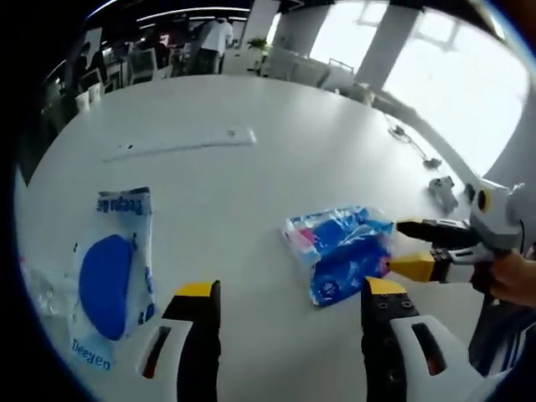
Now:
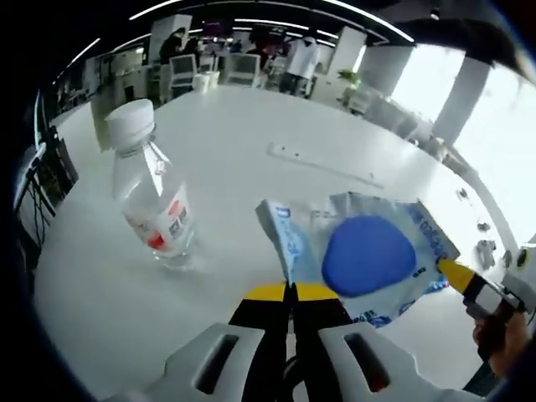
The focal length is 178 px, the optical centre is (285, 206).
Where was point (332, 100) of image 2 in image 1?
[241, 71]
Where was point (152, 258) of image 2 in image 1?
out of view
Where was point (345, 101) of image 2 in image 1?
[258, 70]
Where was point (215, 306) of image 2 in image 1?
out of view
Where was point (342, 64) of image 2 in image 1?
[254, 36]
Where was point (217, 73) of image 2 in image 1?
[97, 84]
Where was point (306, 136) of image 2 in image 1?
[159, 117]
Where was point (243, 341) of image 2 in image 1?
on the gripper
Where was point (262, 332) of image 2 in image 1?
on the gripper
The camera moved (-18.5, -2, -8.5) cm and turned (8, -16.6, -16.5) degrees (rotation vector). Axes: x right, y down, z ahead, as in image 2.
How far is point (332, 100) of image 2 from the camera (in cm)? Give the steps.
Match in image 1: (241, 71)
Lens distortion: too large to triangulate
Depth by eye ≈ 253.9 cm
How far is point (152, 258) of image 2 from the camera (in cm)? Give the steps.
Match in image 1: out of view, so can't triangulate
Depth by eye ≈ 17.0 cm
